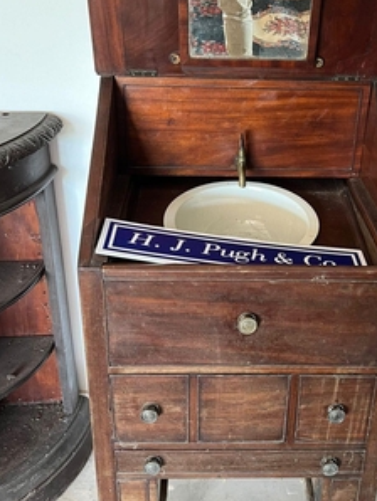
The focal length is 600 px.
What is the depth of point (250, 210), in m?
1.12
